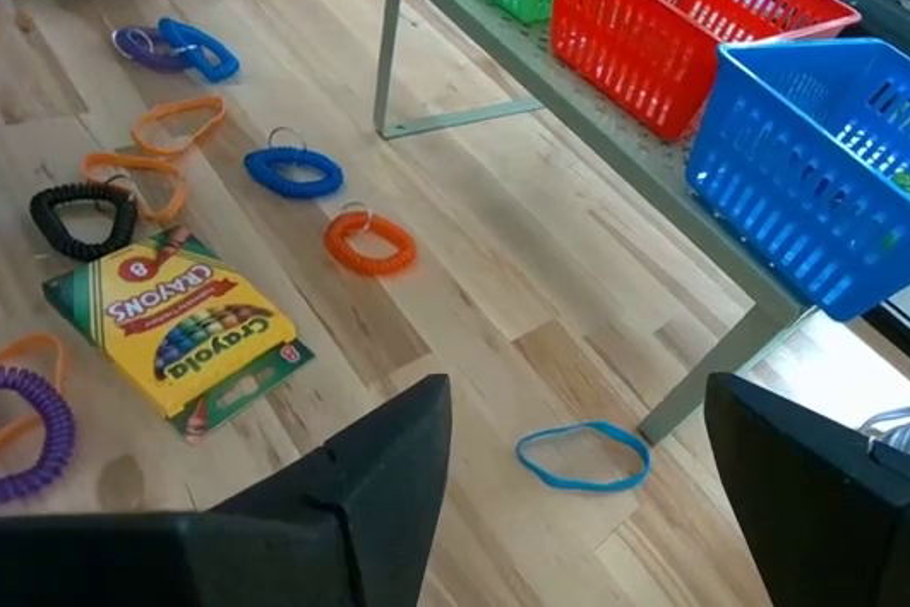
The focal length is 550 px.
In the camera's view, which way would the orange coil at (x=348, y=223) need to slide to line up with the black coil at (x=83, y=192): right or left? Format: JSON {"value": "left"}
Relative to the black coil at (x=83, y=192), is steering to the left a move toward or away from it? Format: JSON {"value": "toward"}
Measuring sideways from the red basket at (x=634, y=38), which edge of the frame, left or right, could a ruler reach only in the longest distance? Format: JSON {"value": "left"}
